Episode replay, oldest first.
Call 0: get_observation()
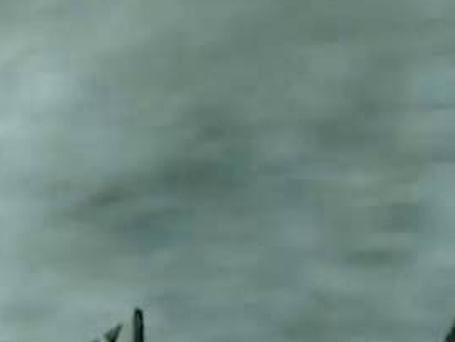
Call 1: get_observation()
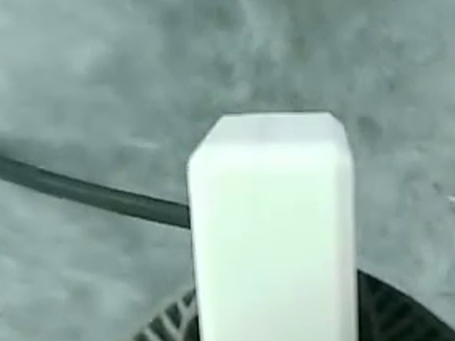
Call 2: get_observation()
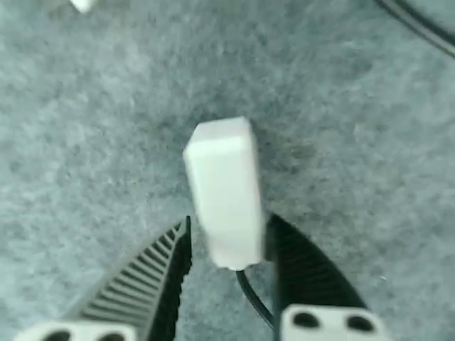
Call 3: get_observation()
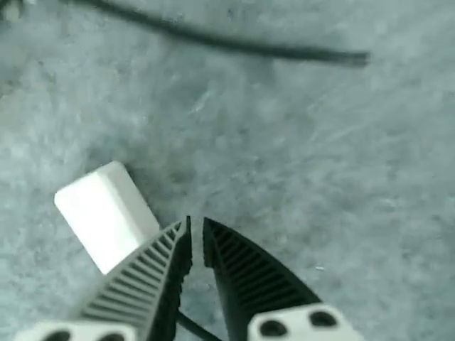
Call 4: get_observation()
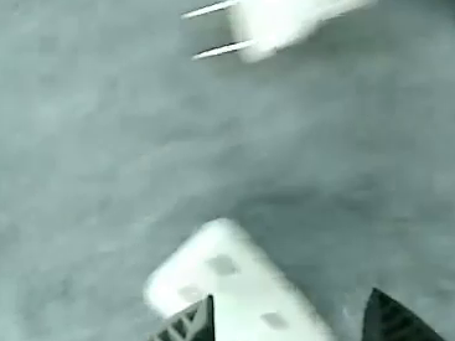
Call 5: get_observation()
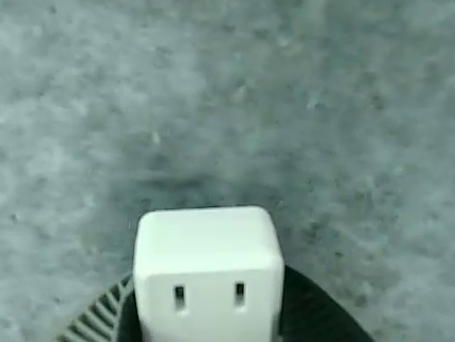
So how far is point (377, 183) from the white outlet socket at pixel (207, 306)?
approximately 54 mm
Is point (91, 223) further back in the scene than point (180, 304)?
yes
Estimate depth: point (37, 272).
approximately 118 mm
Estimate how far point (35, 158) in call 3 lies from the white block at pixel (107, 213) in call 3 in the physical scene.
approximately 45 mm
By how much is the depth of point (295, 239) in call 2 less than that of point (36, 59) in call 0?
34 mm
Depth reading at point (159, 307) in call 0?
approximately 145 mm
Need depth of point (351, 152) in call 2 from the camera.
approximately 133 mm
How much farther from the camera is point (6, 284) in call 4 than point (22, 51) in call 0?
34 mm
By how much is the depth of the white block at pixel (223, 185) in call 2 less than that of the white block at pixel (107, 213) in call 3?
21 mm
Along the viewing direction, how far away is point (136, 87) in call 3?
approximately 138 mm
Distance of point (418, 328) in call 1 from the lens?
approximately 106 mm
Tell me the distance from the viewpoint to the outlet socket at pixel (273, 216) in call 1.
approximately 96 mm
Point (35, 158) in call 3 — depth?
approximately 141 mm
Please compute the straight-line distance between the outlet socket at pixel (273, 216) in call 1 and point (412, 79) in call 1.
approximately 89 mm
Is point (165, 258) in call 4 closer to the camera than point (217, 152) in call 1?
no
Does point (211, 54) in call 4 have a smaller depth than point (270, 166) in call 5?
no
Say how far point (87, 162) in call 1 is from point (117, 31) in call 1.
approximately 31 mm
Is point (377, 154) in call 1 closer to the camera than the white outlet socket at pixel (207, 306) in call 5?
no
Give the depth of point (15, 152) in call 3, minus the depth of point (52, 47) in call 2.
26 mm
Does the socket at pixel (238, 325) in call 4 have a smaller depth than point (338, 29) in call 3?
no
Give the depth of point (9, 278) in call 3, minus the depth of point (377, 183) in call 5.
27 mm
